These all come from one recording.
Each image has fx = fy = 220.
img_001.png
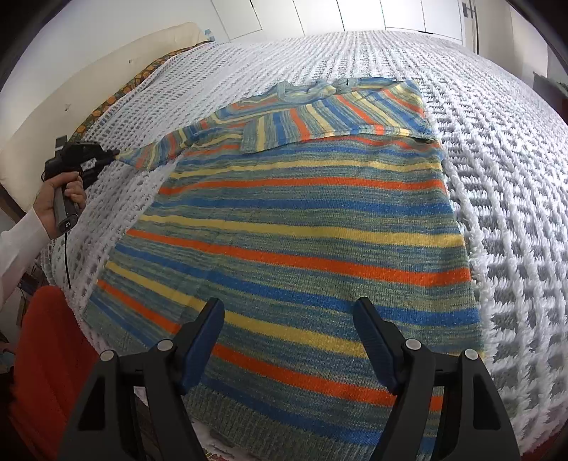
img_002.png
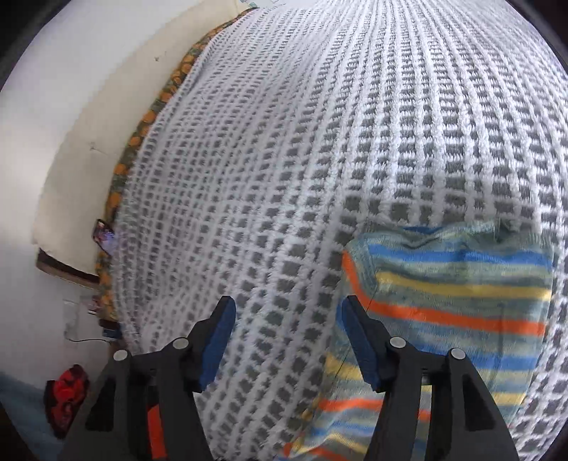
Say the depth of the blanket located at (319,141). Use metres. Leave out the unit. 0.303
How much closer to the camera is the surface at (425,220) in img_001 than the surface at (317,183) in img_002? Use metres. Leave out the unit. 0.134
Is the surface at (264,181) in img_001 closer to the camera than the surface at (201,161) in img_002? yes
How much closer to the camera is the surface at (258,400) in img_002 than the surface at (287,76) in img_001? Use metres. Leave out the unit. 0.228
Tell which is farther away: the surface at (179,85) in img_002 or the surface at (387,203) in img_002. surface at (179,85) in img_002
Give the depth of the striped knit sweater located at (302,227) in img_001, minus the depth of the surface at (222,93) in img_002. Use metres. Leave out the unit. -0.331
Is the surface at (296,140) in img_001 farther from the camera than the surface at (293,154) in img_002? no
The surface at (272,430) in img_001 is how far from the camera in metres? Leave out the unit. 0.097
